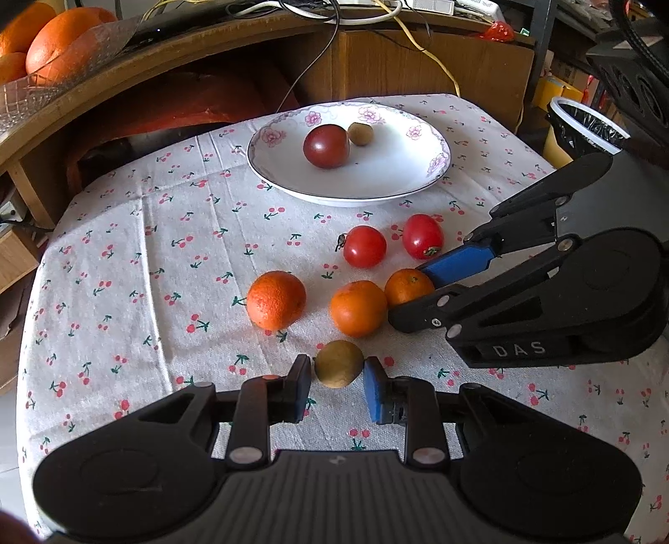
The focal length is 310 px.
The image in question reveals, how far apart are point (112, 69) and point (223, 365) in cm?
27.7

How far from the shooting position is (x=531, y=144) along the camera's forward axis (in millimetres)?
656

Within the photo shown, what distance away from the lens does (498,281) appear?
0.373 feet

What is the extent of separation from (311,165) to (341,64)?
0.595 ft

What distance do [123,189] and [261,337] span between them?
256 mm

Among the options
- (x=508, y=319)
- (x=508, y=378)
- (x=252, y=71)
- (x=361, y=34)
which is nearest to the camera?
(x=508, y=319)

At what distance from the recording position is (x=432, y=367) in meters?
0.172

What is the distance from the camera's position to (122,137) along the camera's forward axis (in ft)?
0.895

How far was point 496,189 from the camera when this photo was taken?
265 mm

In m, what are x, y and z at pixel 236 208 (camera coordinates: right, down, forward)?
(-0.086, -0.071, 0.253)

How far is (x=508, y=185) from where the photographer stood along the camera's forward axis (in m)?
0.269

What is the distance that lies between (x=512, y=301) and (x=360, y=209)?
0.558 feet

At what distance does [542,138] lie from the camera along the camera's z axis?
66.2 cm

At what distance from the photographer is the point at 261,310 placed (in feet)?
0.540

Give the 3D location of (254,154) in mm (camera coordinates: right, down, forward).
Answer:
(-72, -119, 250)

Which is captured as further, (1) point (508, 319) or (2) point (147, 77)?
(2) point (147, 77)

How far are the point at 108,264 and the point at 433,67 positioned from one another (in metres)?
0.481

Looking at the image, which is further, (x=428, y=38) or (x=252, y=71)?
(x=252, y=71)

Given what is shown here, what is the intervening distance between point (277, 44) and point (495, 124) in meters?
0.415

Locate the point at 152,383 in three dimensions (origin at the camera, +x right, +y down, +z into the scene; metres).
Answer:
(-0.111, 0.056, 0.159)

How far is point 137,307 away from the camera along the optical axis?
18.9 cm

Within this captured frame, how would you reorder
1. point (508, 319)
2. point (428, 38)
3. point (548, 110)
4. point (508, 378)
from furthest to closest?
point (548, 110) → point (428, 38) → point (508, 378) → point (508, 319)

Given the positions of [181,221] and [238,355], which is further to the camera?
[181,221]
